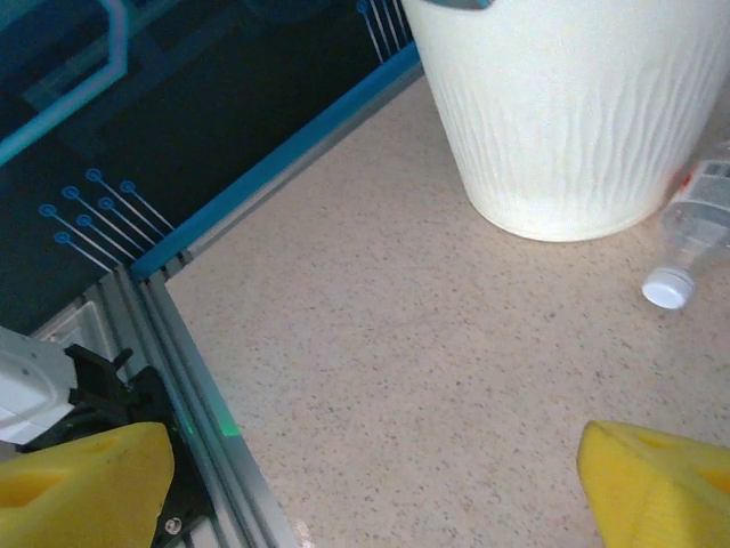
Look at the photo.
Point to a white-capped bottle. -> 684,257
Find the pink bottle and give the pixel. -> No pink bottle in view, so I can't say.
